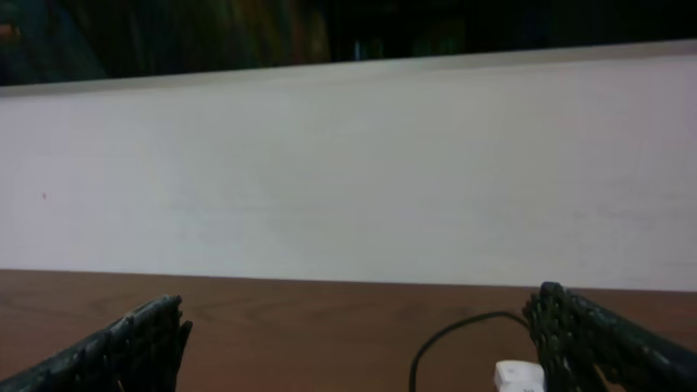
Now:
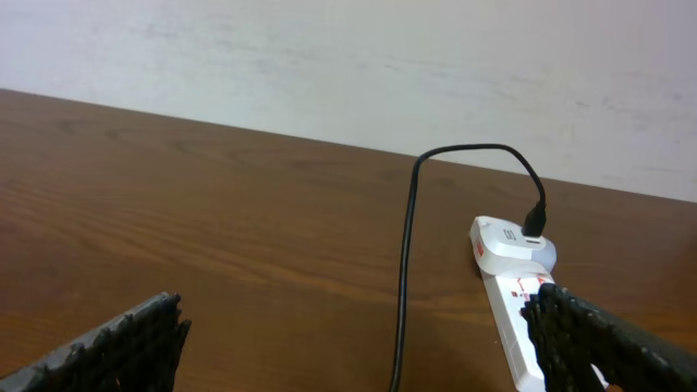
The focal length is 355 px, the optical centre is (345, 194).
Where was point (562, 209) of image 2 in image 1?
hidden
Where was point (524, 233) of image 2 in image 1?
[546, 390]
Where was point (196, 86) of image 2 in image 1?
[214, 247]
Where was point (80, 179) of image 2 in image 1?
hidden
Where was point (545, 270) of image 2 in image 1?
out of view
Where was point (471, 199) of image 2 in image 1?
[491, 332]
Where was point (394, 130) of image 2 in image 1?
[403, 262]
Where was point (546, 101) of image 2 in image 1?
[543, 216]
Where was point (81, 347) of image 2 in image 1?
on the gripper
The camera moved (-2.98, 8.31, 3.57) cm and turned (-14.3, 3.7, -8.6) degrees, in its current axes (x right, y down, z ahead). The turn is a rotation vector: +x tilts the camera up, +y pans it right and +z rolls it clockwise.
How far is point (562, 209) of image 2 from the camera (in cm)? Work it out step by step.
Same point in image 1: hidden, so can't triangulate
Depth by eye ≈ 50.0 cm
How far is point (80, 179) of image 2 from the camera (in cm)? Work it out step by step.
Same point in image 1: hidden, so can't triangulate
Depth by eye ≈ 45.4 cm
